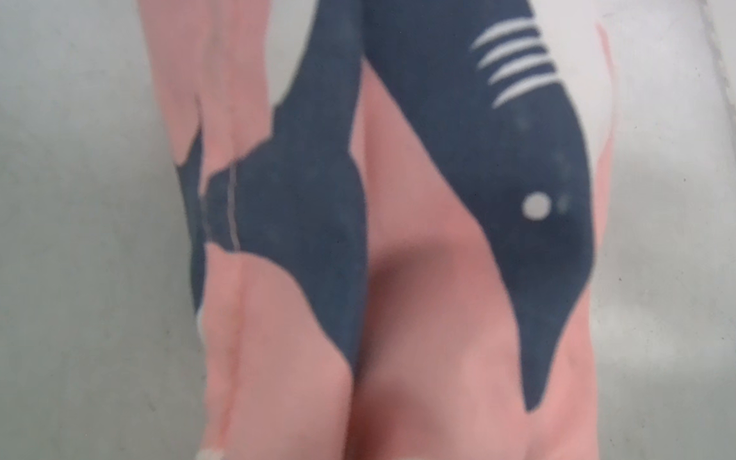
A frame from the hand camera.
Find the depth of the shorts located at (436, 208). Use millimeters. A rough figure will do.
That's 69 mm.
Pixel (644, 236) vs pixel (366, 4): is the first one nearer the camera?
No
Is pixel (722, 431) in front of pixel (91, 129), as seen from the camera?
No
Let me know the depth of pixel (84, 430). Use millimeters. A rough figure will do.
85 mm or so.
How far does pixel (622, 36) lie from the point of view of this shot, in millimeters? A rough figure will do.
197 mm.
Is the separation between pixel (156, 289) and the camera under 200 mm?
Yes
